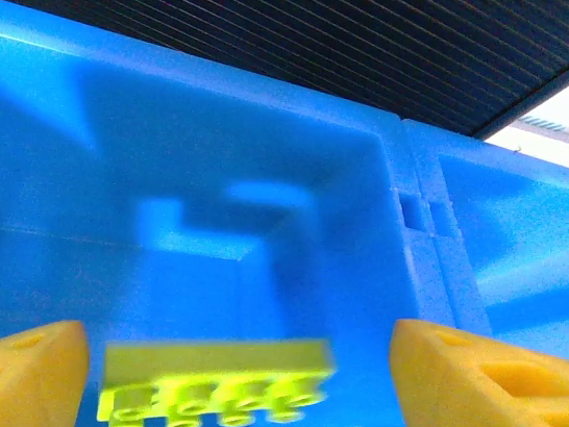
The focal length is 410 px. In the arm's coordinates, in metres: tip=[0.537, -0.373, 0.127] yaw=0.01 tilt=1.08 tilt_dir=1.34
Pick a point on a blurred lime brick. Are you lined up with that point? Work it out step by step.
Blurred lime brick: at (220, 376)
Where the gripper would land, going straight down: (235, 345)
Error right in the image: about -0.003 m
Error up in the image: about -0.006 m
Image right, in the arm's axes = (cos(yaw), sin(yaw)) = (cos(0.01), sin(0.01)) = (1.000, 0.010)
Image up, in the arm's axes = (-sin(yaw), cos(yaw)) = (-0.010, 1.000)
Move = error right * image right + error up * image up = -0.003 * (1.000, 0.010) + (-0.006) * (-0.010, 1.000) = (-0.003, -0.006) m
Target = tip + move = (0.537, -0.373) + (-0.003, -0.006) = (0.534, -0.379) m
Distance to move = sqrt((-0.003)^2 + (-0.006)^2) = 0.007 m
Lined up (within 0.02 m)? 0.007 < 0.02, so yes
